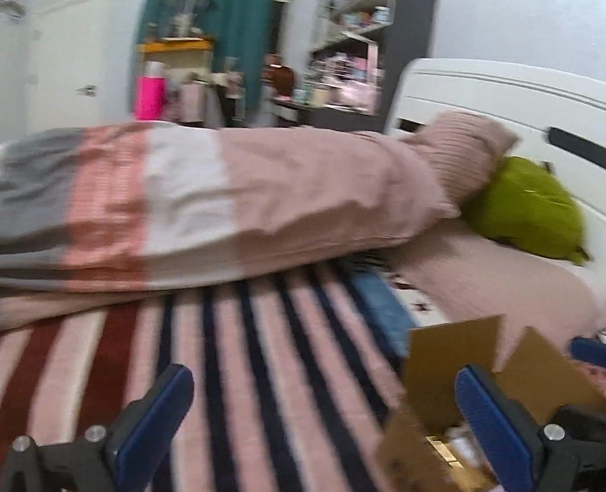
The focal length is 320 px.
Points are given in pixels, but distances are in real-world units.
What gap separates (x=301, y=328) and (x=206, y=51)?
2.654 metres

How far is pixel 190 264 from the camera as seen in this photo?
1.689 ft

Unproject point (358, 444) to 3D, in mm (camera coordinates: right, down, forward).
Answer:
(62, 229, 308)

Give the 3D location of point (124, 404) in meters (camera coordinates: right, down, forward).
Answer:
(-0.233, 0.194, 0.315)

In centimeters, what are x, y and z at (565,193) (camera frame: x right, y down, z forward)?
(63.1, -14.8, 55.9)

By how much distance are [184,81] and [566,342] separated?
9.596 feet

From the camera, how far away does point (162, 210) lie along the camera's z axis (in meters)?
0.515

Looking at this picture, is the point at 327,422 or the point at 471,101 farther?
the point at 471,101

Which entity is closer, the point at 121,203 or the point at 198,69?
the point at 121,203

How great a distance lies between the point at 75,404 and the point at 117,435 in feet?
1.210

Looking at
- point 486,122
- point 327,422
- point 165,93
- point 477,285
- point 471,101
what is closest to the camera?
point 327,422

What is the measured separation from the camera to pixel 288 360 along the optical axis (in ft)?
1.404

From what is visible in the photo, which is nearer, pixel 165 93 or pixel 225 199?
pixel 225 199

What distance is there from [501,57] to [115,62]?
2937 mm

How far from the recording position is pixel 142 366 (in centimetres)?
38.0

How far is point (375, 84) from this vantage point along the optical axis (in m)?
1.495

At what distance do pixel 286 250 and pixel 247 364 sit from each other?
0.224 m

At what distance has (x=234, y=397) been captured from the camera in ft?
1.178

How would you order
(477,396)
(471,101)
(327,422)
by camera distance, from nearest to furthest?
(477,396)
(327,422)
(471,101)

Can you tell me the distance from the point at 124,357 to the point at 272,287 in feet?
0.981

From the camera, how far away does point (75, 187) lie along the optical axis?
1.566 ft

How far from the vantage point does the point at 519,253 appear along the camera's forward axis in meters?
0.607

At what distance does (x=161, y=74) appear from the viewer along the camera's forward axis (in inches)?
82.83
